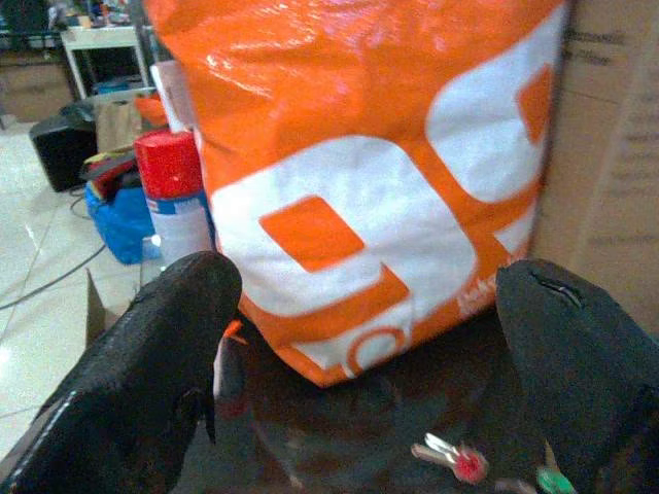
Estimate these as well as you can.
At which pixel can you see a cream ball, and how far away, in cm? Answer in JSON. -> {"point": null, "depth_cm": null}
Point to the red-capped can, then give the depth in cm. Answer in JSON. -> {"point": [176, 196], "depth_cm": 38.7}
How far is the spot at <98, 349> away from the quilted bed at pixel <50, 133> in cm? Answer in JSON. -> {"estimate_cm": null}
